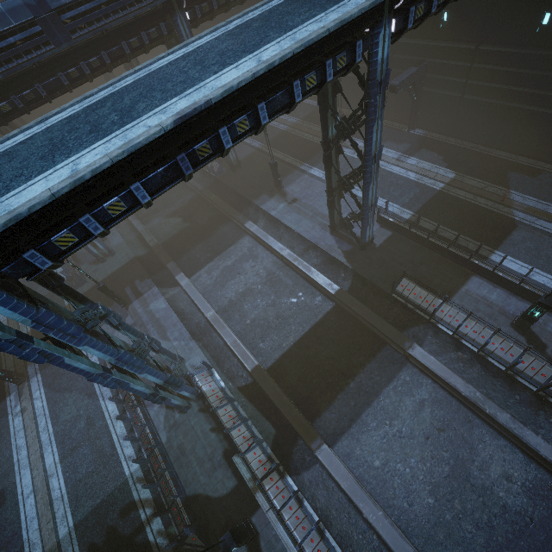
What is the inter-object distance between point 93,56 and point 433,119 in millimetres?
24188

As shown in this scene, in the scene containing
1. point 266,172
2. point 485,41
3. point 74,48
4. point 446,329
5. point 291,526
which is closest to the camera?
point 291,526

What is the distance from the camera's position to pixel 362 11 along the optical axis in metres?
7.33

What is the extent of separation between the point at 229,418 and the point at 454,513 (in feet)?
32.5

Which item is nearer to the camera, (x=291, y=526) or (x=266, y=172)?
(x=291, y=526)

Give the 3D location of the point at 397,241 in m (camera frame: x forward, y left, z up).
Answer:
(17.52, -7.69, 2.16)

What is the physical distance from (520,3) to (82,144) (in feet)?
75.3

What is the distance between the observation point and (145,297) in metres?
19.5

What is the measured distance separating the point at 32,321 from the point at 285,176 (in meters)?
20.8

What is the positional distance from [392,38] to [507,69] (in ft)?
42.8

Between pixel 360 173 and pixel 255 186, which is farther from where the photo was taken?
pixel 255 186

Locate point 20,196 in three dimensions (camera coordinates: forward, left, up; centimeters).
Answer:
(546, 506, 158)

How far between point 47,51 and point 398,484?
88.7ft

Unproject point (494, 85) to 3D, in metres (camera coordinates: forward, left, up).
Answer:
(17.86, -14.15, 12.31)

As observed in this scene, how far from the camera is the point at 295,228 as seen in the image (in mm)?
20109

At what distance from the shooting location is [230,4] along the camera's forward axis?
18.7 metres

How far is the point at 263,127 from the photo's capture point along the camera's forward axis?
26.9ft

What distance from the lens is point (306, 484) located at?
12055mm

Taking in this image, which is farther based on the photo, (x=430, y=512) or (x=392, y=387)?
(x=392, y=387)

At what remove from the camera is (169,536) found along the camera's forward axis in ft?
38.2

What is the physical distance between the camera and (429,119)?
22.5 meters

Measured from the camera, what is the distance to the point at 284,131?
28172mm

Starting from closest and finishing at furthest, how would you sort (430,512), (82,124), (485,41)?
(82,124)
(430,512)
(485,41)
